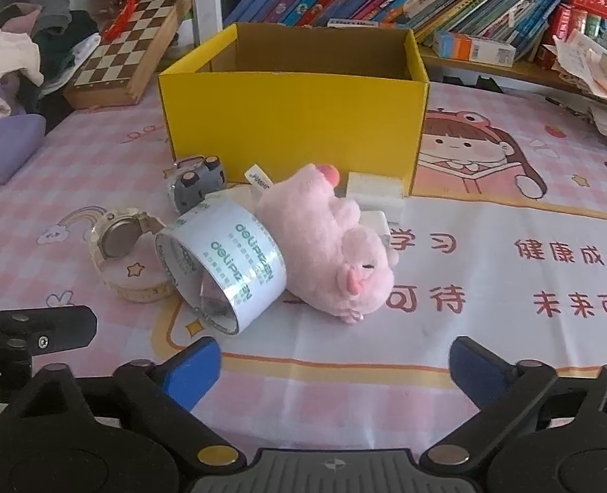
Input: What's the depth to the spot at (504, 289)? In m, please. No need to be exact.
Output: 0.29
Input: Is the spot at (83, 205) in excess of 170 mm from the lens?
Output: Yes
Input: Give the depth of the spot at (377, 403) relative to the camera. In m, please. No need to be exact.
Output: 0.23
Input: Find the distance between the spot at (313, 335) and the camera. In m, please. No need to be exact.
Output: 0.26
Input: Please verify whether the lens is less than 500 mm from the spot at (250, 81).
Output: Yes
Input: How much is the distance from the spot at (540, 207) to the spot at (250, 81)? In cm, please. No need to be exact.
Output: 32
